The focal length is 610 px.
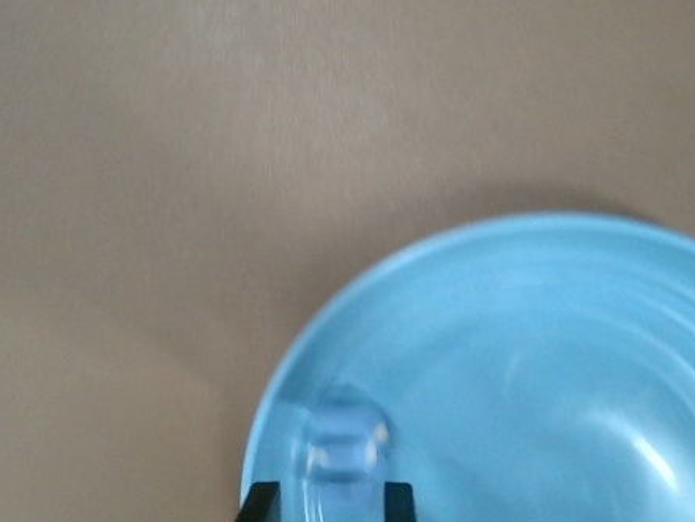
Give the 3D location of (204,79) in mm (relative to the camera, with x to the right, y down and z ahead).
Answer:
(-50, -63, 221)

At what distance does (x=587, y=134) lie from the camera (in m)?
0.201

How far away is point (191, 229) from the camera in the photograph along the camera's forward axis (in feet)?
0.736

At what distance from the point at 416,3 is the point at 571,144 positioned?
0.226 ft

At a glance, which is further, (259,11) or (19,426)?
(19,426)

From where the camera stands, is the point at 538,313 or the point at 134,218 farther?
the point at 134,218

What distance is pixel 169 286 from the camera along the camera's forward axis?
22.7 centimetres

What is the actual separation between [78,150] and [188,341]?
0.264 feet

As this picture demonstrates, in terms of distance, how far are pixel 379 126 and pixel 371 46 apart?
0.087ft

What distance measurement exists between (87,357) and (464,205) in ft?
0.498

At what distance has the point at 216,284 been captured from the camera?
224mm

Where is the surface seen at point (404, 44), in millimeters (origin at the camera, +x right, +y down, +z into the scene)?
(19, -72, 209)

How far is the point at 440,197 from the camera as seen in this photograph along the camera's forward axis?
210 mm

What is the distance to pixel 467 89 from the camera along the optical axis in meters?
0.207

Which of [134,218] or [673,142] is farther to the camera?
[134,218]

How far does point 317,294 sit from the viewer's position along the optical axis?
0.717 feet

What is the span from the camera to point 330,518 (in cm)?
21.4

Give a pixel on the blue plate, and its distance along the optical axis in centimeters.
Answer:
[601,396], 19.9 centimeters
